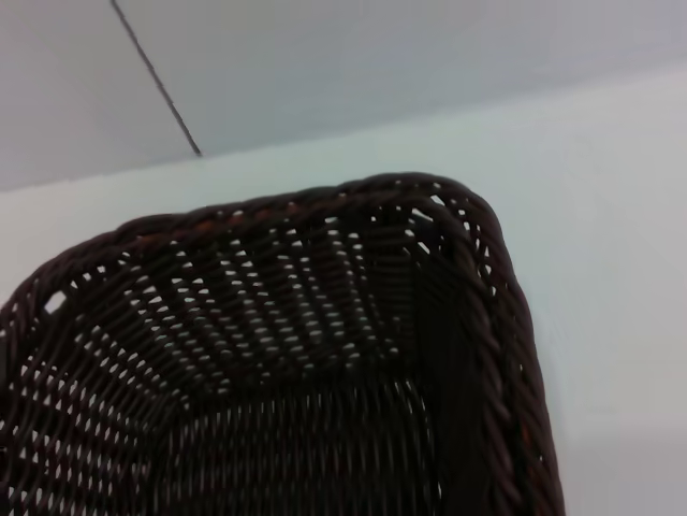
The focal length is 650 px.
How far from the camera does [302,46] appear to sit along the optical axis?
1.385 feet

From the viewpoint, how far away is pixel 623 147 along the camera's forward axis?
1.344 ft

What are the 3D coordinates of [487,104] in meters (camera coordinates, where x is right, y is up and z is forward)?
(0.097, 0.110, 0.462)

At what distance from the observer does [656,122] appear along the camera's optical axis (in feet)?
1.364

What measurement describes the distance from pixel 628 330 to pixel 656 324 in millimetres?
14

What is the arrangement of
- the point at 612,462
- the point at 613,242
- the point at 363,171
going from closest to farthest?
the point at 612,462, the point at 613,242, the point at 363,171

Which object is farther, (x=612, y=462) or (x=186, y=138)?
(x=186, y=138)

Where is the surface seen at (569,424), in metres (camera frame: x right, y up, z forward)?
(0.103, -0.078, 0.310)

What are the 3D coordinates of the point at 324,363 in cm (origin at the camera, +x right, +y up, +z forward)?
(-1.4, -5.6, 34.8)

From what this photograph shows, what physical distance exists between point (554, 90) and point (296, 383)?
0.271 m

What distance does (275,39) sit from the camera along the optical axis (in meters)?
0.417

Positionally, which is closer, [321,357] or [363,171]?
[321,357]

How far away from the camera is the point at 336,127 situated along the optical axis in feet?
1.571

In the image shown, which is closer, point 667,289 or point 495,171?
point 667,289

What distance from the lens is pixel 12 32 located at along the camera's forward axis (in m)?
0.408

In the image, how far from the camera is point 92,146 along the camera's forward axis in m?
0.491

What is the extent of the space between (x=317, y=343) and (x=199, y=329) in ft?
0.198

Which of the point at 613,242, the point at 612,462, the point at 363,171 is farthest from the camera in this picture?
the point at 363,171

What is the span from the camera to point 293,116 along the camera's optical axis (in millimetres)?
469

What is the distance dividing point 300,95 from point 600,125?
0.202 metres

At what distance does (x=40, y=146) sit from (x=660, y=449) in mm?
452

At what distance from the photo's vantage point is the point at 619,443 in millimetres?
300

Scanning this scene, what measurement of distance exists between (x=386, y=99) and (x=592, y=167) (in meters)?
0.146
